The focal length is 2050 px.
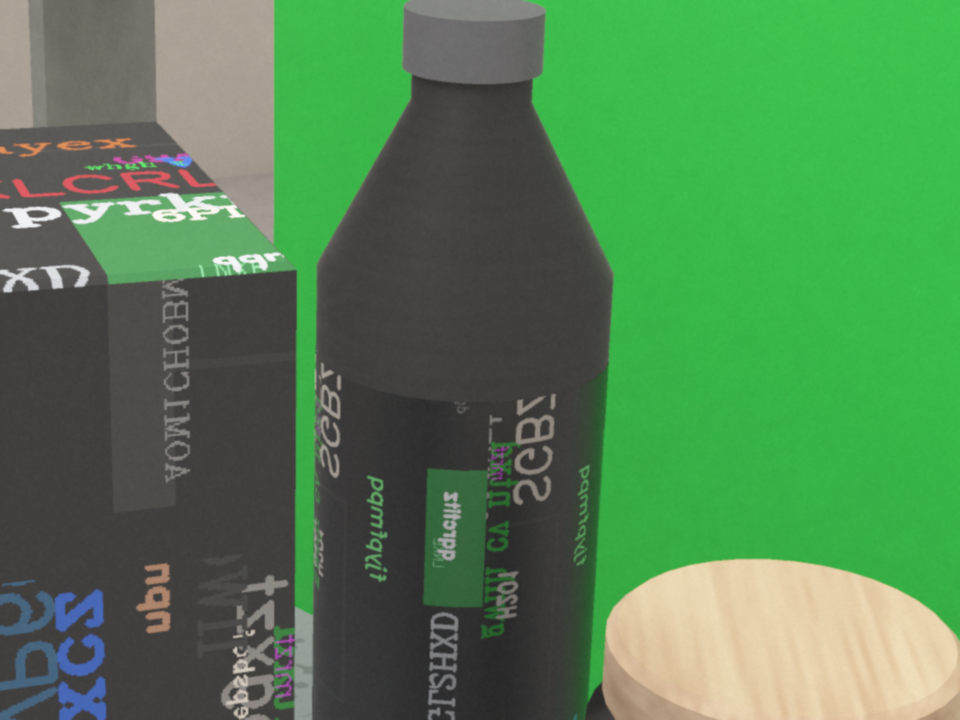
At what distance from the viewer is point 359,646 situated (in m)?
0.455

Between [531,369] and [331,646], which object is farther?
[331,646]

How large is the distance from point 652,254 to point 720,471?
0.102m

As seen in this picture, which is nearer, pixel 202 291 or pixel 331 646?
pixel 202 291

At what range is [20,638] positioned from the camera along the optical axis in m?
0.220

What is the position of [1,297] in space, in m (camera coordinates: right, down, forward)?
(-0.048, -0.006, 0.207)

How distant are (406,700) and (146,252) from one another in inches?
9.88

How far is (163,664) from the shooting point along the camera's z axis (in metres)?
0.228

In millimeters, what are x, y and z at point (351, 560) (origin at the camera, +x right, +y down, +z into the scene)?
(-28, 44, 450)

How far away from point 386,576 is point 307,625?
0.135m

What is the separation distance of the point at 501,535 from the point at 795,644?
91 mm

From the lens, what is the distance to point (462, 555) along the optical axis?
1.443 ft

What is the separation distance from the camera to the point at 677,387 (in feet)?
3.042

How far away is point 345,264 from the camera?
43.5 cm

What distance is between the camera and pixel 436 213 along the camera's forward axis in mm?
425

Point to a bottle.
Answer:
[460, 399]

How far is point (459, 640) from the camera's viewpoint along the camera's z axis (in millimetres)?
447

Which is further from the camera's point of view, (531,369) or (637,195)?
(637,195)
